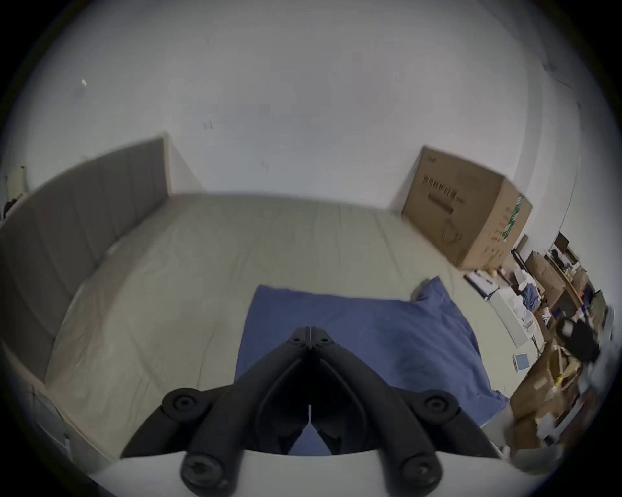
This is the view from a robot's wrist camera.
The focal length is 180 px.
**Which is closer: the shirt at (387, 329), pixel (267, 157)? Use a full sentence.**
The nearer to the camera, of the shirt at (387, 329) and pixel (267, 157), is the shirt at (387, 329).

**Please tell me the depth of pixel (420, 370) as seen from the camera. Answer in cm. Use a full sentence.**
Along the camera's viewing axis, pixel (420, 370) is 31 centimeters out.

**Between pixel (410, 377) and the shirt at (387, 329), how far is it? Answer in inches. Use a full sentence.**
The 3D distance between the shirt at (387, 329) and pixel (410, 377) comes to 5 inches.

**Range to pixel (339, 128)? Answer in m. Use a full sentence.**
The distance between the lens and pixel (339, 128) is 0.83 meters.

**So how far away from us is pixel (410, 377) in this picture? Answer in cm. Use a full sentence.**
The camera sees pixel (410, 377) at a depth of 30 centimeters.

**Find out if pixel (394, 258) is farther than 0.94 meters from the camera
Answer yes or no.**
no

